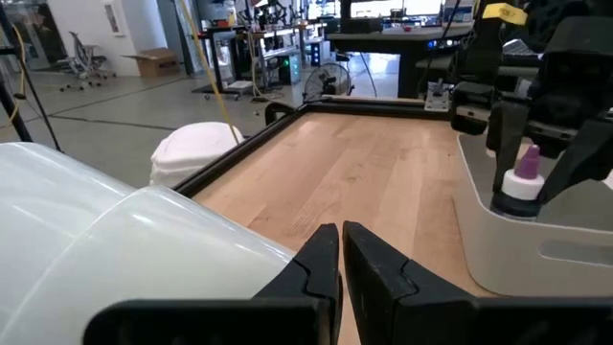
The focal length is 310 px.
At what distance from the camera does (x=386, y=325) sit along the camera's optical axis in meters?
0.07

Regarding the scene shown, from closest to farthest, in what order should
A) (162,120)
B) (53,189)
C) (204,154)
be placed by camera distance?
(53,189) < (204,154) < (162,120)

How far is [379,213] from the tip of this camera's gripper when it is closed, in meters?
0.30

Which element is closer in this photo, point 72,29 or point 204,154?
point 204,154

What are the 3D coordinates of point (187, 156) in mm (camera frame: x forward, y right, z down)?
(1170, -461, -76)

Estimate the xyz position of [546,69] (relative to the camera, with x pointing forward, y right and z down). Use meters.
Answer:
(0.263, 0.204, -0.092)

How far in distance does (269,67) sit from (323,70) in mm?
1199

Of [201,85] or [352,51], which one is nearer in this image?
[352,51]

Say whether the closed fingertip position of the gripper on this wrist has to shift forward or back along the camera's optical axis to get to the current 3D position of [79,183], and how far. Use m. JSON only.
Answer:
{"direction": "forward", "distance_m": 0.028}

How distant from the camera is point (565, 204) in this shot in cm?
35.8

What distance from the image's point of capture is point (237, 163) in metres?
0.56

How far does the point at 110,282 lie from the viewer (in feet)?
0.36

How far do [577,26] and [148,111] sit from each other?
4.08 metres

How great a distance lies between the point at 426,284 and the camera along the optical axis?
63 mm

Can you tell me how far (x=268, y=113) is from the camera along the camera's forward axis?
78.0 cm

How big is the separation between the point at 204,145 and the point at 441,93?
2.943 feet

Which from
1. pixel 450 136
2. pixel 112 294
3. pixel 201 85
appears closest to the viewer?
pixel 112 294

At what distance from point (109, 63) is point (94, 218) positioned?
248.27 inches

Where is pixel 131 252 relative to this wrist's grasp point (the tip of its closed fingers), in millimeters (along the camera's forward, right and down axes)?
(9, -78, 10)

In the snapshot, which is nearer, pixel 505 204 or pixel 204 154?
pixel 505 204

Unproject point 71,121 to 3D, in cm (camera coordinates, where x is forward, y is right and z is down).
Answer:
(354.2, -274.7, -64.2)

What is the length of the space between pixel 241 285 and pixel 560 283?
26.6cm

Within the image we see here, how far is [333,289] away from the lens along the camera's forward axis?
62 millimetres

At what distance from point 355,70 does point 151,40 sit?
12.102 feet

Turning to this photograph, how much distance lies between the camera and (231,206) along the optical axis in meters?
0.44

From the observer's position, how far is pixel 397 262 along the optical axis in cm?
7.4

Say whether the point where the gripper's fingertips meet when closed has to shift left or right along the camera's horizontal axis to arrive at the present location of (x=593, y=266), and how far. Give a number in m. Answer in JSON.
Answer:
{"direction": "right", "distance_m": 0.206}
